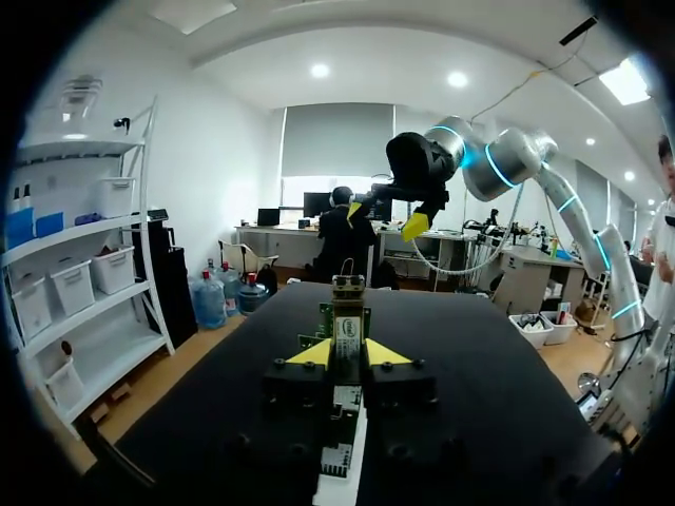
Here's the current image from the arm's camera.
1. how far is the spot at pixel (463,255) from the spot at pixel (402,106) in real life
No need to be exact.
About 222 centimetres.
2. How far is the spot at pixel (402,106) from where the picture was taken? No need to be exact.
Maybe 254 centimetres.
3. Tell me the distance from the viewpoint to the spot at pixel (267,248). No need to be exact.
The depth is 329 centimetres.
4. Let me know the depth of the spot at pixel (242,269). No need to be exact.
I'd estimate 196 centimetres.
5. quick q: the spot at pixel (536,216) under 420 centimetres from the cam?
yes
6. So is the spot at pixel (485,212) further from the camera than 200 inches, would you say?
no
